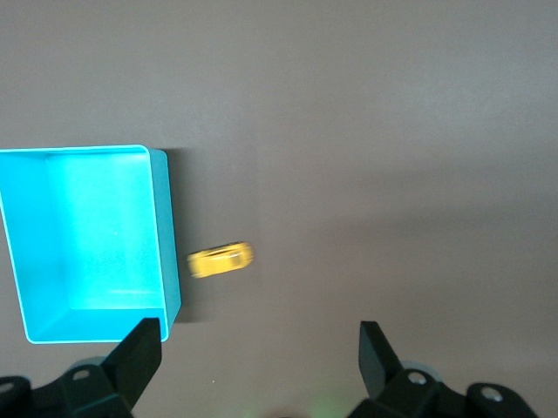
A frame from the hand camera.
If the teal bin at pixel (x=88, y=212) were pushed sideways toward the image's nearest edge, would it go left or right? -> Left.
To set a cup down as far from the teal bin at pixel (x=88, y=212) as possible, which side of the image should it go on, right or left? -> Right.
